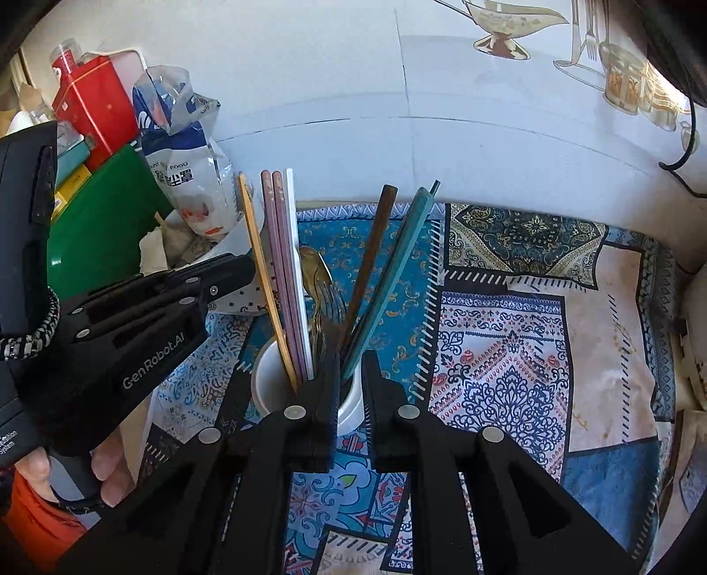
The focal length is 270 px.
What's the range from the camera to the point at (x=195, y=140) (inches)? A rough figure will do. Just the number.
8
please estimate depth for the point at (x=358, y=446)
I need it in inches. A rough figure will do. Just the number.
9
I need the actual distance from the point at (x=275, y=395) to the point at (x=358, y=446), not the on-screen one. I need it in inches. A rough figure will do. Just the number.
4
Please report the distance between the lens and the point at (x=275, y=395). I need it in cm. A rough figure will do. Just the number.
21
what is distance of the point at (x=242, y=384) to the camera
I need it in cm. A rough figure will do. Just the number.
30
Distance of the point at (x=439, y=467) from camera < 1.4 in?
no
